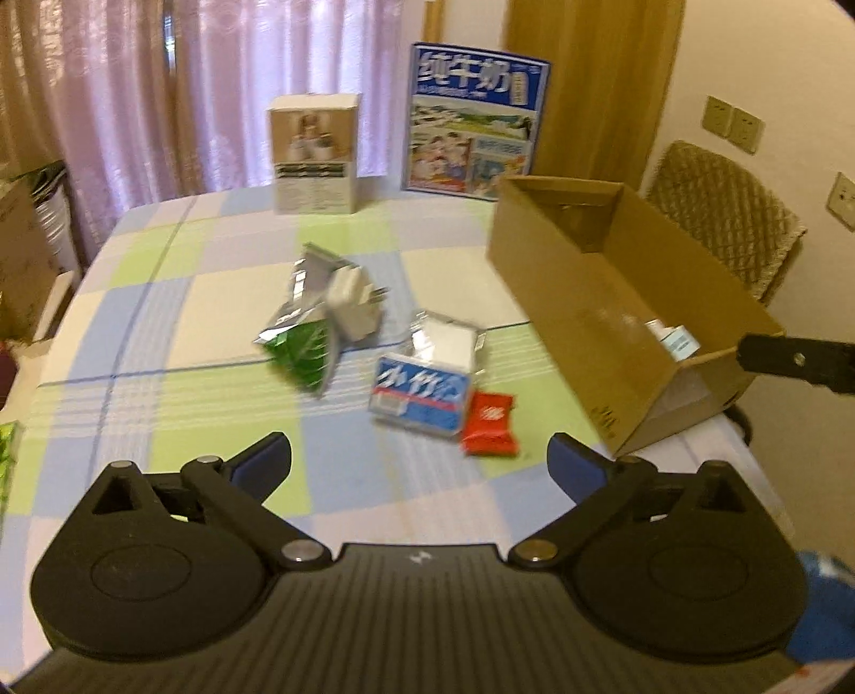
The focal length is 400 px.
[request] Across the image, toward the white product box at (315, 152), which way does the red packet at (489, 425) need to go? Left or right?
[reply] left
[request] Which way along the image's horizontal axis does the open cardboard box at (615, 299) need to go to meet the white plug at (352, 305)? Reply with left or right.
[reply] left
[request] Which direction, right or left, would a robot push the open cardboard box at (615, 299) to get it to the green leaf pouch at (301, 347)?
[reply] left
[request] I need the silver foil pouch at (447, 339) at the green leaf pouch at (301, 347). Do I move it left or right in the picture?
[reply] left
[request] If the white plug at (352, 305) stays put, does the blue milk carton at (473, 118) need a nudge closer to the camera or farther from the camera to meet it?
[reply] closer
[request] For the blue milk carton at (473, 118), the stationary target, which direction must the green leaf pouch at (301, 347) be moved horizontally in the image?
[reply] right
